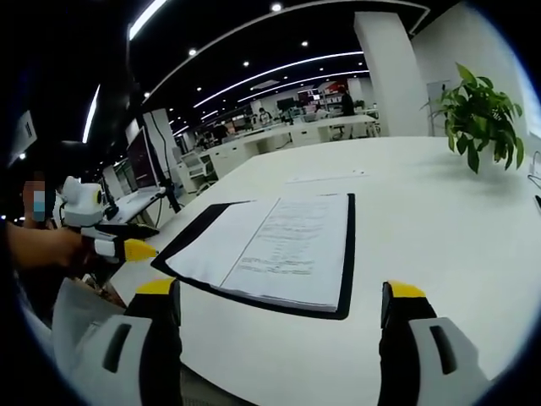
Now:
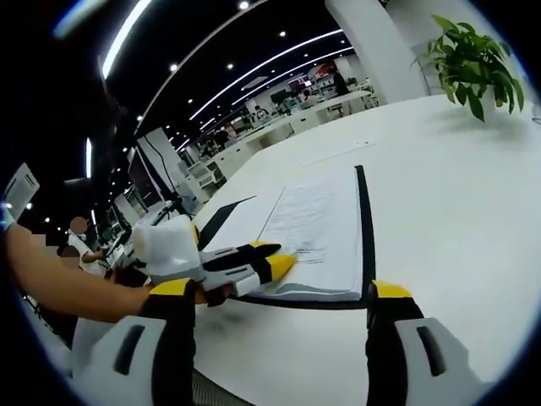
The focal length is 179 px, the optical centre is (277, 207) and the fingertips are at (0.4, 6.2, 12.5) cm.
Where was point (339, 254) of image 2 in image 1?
[323, 269]
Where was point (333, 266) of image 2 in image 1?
[317, 279]
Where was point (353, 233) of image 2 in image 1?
[337, 255]
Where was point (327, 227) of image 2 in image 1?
[315, 245]
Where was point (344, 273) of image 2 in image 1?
[325, 287]
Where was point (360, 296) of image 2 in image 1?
[336, 309]
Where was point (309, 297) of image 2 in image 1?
[292, 304]
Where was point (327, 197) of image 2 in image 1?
[318, 217]
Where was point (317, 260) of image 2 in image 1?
[303, 271]
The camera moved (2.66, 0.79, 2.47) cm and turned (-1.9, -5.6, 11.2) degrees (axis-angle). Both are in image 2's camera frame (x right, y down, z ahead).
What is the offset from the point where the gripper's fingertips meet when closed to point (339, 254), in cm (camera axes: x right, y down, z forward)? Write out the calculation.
In image 1: (323, 269)
Lens distortion: small
Corrected for the turn = (323, 269) rotated by (1.9, 5.6, -11.2) degrees = (353, 252)
Disparity in x = 353 - 339 = 14 px
Pixels from centre = 353 - 277 = 76 px
Depth = (focal length · move right - pixels from centre · move ahead) / disparity = (179 · 2.66 - 76 · 2.47) / 14 = (476.14 - 187.72) / 14 = 288.42 / 14 = 20.6 cm
Right of the camera ≈ 7.6 cm
Down from the camera ≈ 5.8 cm
From the fingertips = (right, down, depth) - fingertips = (7.6, 5.8, 20.6) - (0.4, 6.2, 12.5) = (7.2, -0.4, 8.1) cm
Between the fingers? no
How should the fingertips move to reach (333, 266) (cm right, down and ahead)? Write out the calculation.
In image 1: (317, 279)
Lens distortion: too large to triangulate
Depth by eye ≈ 19.8 cm
Right of the camera ≈ 6.6 cm
Down from the camera ≈ 7.0 cm
From the fingertips = (right, down, depth) - fingertips = (6.6, 7.0, 19.8) - (0.4, 6.2, 12.5) = (6.2, 0.8, 7.3) cm
Between the fingers? no
